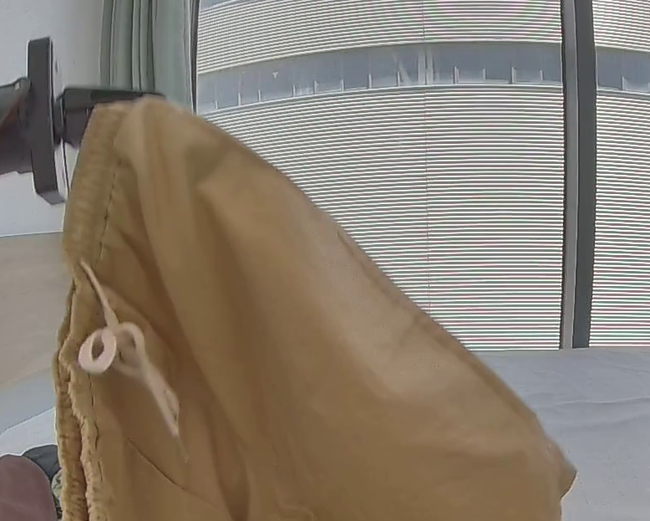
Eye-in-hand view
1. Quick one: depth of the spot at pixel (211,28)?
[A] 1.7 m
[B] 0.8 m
[A] 1.7 m
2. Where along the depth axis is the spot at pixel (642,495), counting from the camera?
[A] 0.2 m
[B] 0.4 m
[B] 0.4 m
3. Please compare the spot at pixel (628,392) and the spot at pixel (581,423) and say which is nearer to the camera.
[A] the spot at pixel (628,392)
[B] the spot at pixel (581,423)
[B] the spot at pixel (581,423)
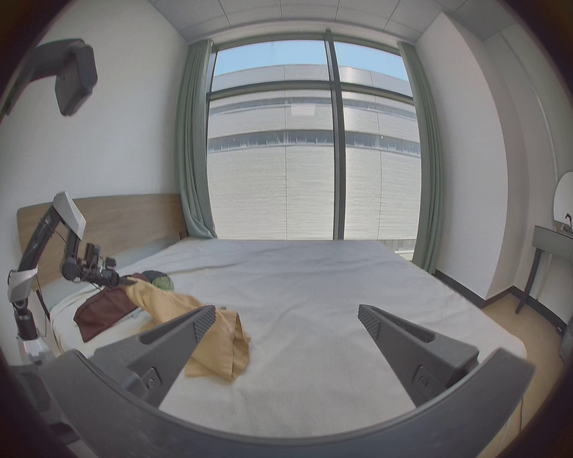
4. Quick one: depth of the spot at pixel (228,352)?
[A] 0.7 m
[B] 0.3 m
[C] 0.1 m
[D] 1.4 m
[B] 0.3 m
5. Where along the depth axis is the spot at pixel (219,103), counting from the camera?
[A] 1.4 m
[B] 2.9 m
[A] 1.4 m
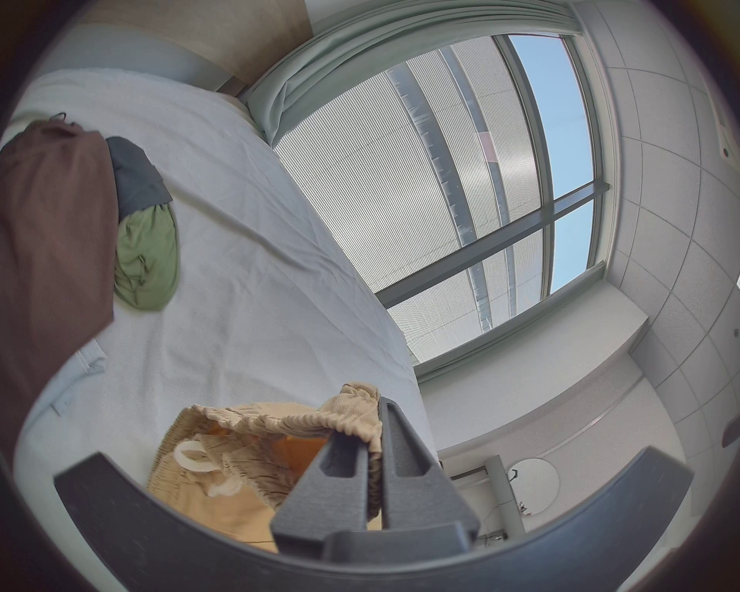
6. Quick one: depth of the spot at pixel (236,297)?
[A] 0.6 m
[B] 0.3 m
[B] 0.3 m
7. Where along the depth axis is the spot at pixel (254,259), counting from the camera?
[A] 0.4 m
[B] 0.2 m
[A] 0.4 m
